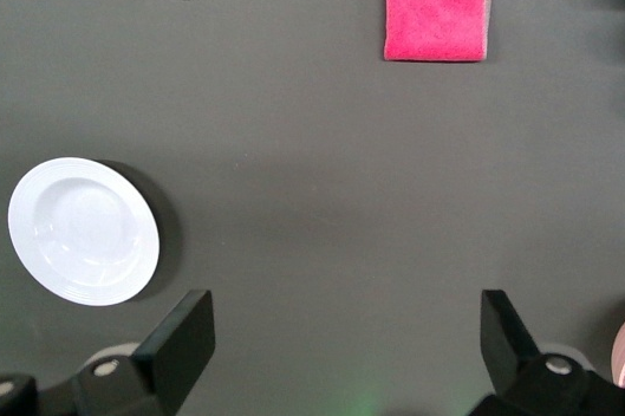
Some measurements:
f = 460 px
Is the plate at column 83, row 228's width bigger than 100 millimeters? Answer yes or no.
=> Yes
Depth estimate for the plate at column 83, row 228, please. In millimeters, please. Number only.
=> 648
